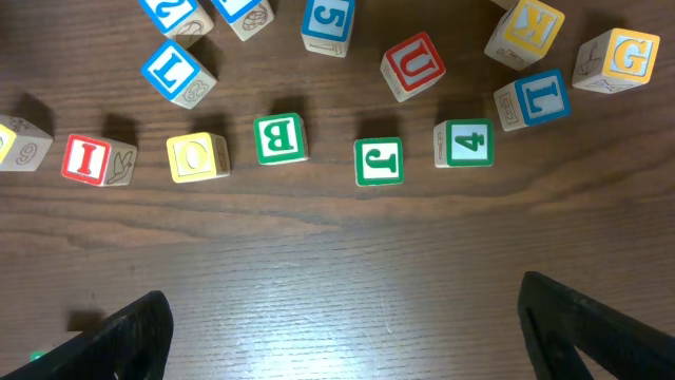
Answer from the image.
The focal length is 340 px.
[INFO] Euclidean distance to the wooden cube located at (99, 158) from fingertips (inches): 8.3
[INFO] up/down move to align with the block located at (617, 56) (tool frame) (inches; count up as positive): 2.3
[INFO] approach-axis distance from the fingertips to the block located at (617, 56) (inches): 6.2
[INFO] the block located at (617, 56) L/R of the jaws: right
